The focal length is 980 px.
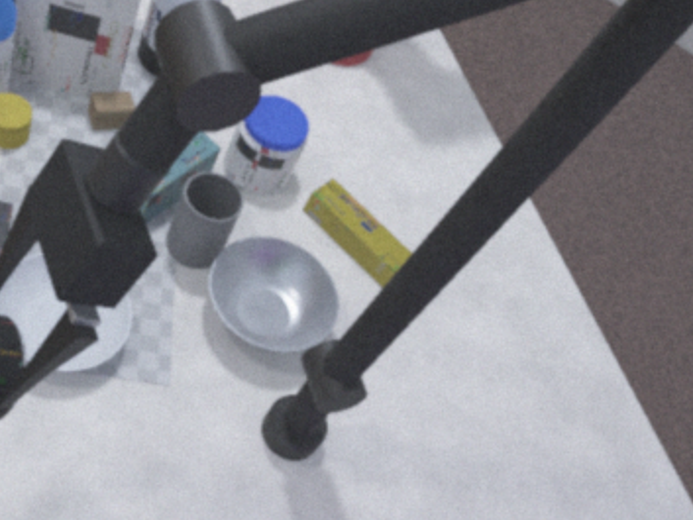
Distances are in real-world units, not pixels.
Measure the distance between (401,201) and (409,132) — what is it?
0.132 metres

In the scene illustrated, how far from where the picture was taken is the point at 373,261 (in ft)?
4.099

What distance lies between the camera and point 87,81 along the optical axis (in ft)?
4.055

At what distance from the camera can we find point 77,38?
1.181 metres

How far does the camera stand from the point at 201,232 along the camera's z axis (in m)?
1.115

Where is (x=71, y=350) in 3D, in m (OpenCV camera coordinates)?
(-0.187, 0.061, 0.649)

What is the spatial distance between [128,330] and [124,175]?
1.539 feet

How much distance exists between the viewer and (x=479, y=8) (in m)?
0.579

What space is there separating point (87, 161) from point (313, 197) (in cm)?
62.6

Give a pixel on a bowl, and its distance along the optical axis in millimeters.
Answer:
[273,295], 1190 millimeters

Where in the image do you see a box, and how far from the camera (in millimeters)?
[356, 232], 1248 millimeters

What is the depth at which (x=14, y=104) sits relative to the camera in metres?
1.160

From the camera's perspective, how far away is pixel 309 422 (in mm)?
1028

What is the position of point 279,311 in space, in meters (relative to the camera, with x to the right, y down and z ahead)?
(-0.081, 0.061, 1.180)

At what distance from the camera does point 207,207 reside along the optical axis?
1184 millimetres
